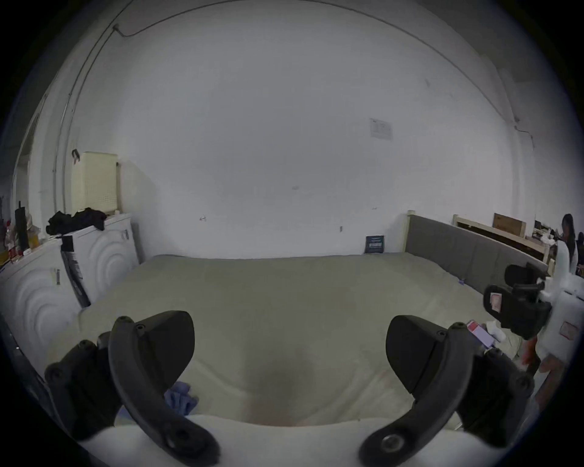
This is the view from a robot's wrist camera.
Prompt: Can you tell me whether point (x=192, y=145) or point (x=391, y=161) is closer to the camera?
Response: point (x=192, y=145)

Prompt: Distance of point (x=377, y=124) from the lens, in inches? Leave out the unit.
Response: 40.9

Prompt: Looking at this photo, is point (x=203, y=369) or point (x=233, y=197) farther from where the picture was taken?
Response: point (x=233, y=197)

